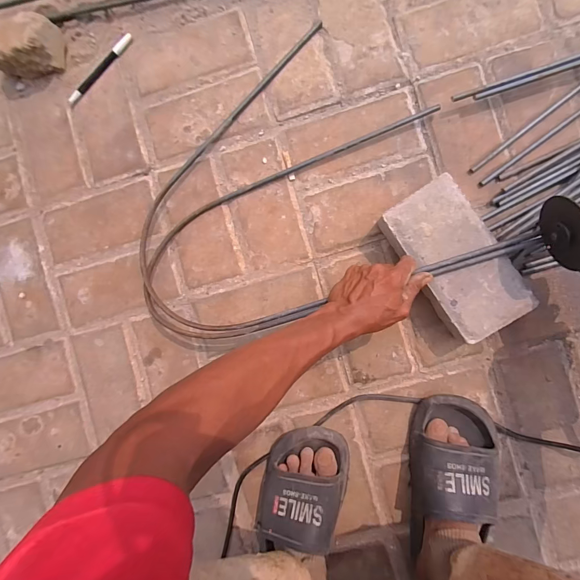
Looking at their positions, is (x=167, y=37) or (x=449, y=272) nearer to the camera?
(x=449, y=272)

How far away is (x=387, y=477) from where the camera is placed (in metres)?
0.50

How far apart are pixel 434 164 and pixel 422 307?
0.696 ft

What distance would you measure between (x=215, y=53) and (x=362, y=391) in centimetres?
57.8

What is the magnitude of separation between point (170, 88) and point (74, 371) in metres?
0.48

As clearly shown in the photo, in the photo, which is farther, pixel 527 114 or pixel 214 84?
pixel 214 84

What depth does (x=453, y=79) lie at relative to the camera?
457mm

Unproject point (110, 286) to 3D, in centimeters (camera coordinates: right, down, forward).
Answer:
(-28.3, -0.6, 55.0)

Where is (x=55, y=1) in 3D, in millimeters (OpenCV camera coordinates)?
(-382, -475, 553)

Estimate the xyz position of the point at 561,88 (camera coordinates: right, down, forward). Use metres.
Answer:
(0.392, -0.290, 0.438)

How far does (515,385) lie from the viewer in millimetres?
458

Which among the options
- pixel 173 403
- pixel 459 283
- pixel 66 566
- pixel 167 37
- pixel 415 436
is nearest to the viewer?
pixel 66 566

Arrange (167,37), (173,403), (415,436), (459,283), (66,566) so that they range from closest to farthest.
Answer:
(66,566) → (173,403) → (459,283) → (415,436) → (167,37)

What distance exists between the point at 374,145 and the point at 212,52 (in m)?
0.30

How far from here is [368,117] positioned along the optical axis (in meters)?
0.48

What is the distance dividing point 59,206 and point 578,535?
937mm

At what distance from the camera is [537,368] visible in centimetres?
45.3

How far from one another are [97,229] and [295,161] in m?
0.34

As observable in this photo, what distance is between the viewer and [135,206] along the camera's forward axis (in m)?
0.55

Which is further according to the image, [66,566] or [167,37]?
[167,37]

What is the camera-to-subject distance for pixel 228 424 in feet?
0.82

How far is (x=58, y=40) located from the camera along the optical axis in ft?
1.79

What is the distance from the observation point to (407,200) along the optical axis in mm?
421
